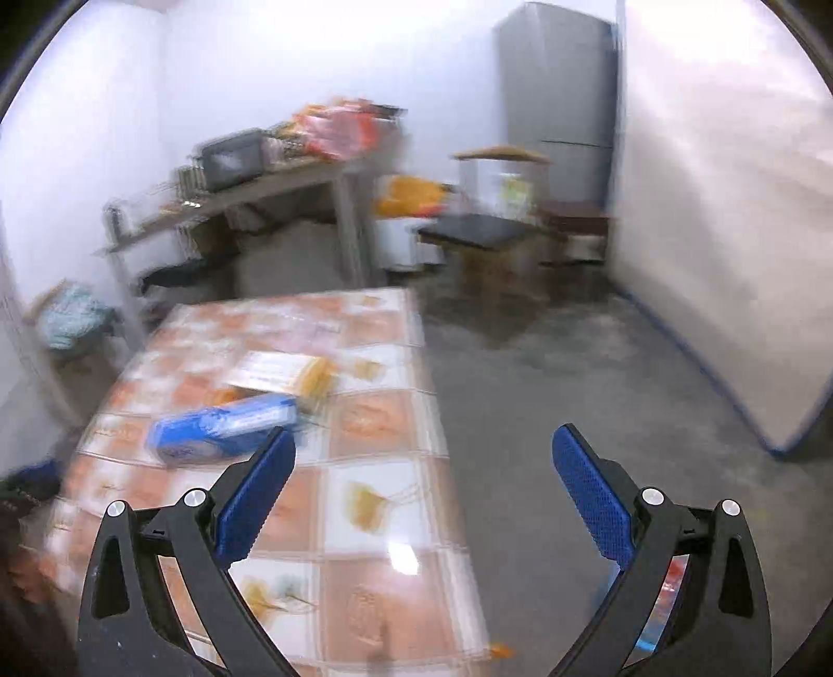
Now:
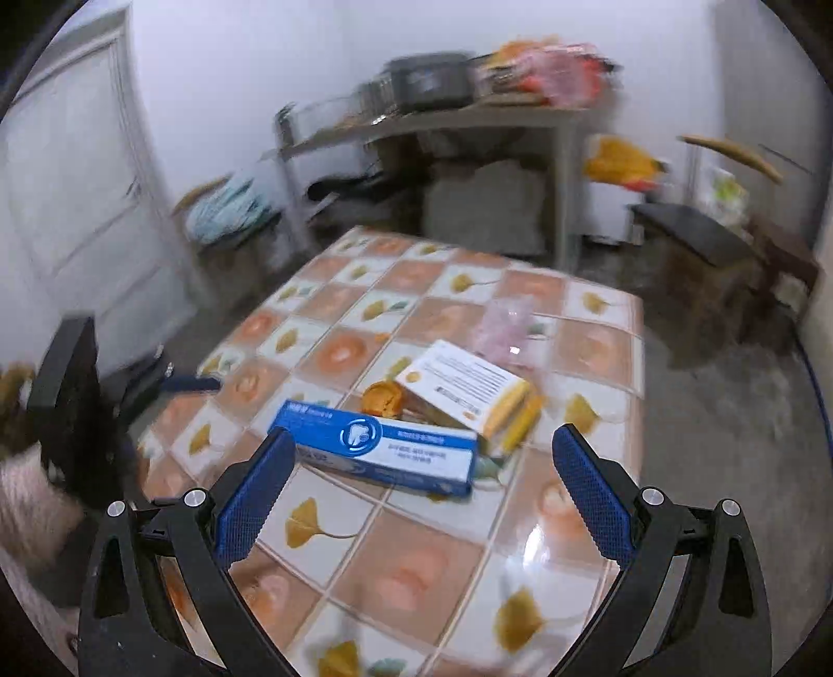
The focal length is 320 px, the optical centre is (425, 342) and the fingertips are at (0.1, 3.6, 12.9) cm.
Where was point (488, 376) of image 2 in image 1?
[292, 361]
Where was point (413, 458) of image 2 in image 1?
[250, 420]
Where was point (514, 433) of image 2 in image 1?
[320, 390]
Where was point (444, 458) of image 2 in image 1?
[270, 412]
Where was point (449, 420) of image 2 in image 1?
[269, 393]
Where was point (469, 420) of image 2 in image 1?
[283, 389]
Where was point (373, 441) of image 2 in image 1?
[219, 421]
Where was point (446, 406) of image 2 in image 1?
[266, 386]
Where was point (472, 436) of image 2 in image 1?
[286, 395]
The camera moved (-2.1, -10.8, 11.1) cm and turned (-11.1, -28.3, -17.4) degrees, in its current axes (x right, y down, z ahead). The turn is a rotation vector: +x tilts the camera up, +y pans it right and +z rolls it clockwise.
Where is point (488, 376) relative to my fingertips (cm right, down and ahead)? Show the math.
Same point in image 1: (292, 361)
Lens distortion: small
Without the rotation = (292, 361) rotated by (11.1, 28.3, 17.4) degrees = (464, 284)
Disparity in y = 284 - 376 = -92 px
Pixels from centre = 284 - 342 = -58 px
Depth = (focal length × move down - pixels from centre × move ahead) / disparity = (320 × (-10.8) - (-58) × 11.1) / (-92) = (-3456 - (-643.8)) / (-92) = -2812.2 / (-92) = 30.6 cm
Right of the camera ≈ 6.2 cm
Down from the camera ≈ 3.3 cm
From the fingertips = (right, down, depth) - fingertips = (6.2, 3.3, 30.6) - (0.1, 3.6, 12.9) = (6.1, -0.3, 17.7) cm
Is that point where the fingertips would close? no
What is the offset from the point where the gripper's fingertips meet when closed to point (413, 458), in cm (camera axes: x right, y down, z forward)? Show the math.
Same point in image 1: (250, 420)
Lens distortion: large, but it has little effect on this depth
Without the rotation = (250, 420) rotated by (11.1, 28.3, 17.4) degrees = (418, 325)
Disparity in y = 325 - 458 = -133 px
Pixels from centre = 325 - 342 = -17 px
Depth = (focal length × move down - pixels from centre × move ahead) / disparity = (320 × (-10.8) - (-17) × 11.1) / (-133) = (-3456 - (-188.7)) / (-133) = -3267.3 / (-133) = 24.6 cm
Right of the camera ≈ -1.0 cm
Down from the camera ≈ 9.4 cm
From the fingertips = (right, down, depth) - fingertips = (-1.0, 9.4, 24.6) - (0.1, 3.6, 12.9) = (-1.1, 5.8, 11.7) cm
Is that point where the fingertips would close? no
